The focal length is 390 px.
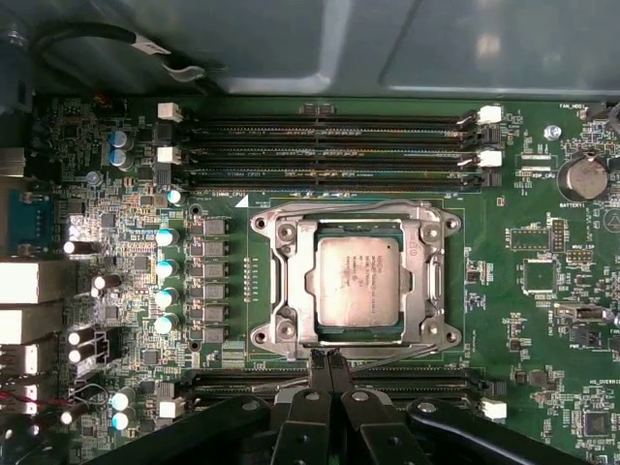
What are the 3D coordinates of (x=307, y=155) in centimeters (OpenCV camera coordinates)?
(0.0, -4.2, 19.0)

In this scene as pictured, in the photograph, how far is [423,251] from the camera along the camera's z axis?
185mm

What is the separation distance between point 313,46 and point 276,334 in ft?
0.424

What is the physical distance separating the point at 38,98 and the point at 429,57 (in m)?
0.188

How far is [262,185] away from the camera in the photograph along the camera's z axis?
189 mm

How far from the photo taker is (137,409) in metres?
0.189

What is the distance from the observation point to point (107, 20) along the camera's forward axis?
0.136m

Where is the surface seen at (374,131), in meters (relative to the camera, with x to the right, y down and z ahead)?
(0.033, -0.054, 0.192)

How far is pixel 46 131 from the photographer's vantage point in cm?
18.7

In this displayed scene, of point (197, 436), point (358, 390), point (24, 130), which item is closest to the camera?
point (197, 436)

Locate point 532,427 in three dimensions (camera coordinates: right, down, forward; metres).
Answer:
(0.114, 0.095, 0.192)

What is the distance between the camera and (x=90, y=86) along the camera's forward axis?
181 mm

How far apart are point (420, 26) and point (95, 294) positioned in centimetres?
18.3

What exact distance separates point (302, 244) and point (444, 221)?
0.235 feet

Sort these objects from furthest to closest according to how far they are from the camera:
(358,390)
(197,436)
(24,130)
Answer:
(24,130) → (358,390) → (197,436)

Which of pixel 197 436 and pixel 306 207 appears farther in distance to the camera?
pixel 306 207

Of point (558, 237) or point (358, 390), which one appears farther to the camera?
point (558, 237)

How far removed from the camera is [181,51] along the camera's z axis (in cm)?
16.0

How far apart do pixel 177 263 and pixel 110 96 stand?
9.1 cm

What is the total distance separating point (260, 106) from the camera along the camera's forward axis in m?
0.192

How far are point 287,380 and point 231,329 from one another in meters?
0.037

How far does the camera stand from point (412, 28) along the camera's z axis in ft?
0.444
